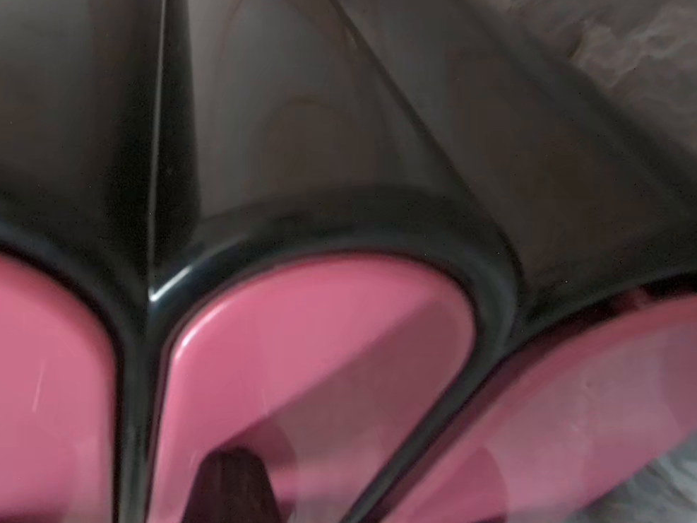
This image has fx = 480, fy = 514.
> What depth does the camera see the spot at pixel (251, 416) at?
3.3 in.
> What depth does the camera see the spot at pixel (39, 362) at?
2.4 in.
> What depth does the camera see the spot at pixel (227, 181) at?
2.6 in.
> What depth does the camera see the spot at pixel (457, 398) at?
3.7 in.
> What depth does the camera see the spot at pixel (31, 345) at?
2.3 in.
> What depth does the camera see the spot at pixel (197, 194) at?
2.6 in.
